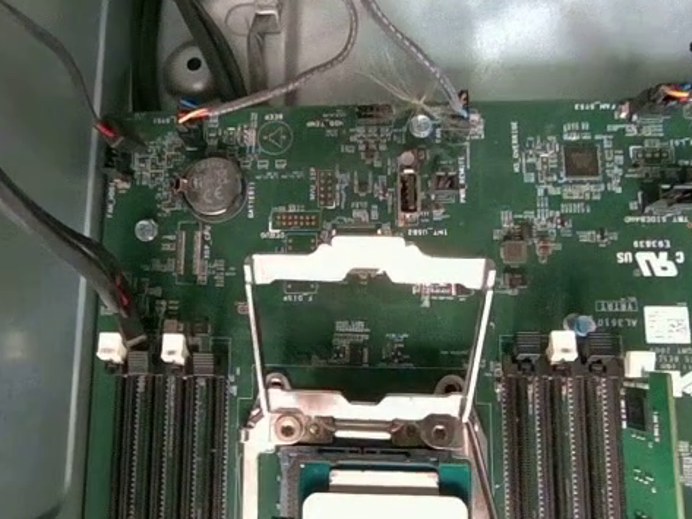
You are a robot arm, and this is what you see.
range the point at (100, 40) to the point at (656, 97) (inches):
7.3
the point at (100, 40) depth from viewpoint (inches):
7.9
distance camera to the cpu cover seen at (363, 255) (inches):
5.6
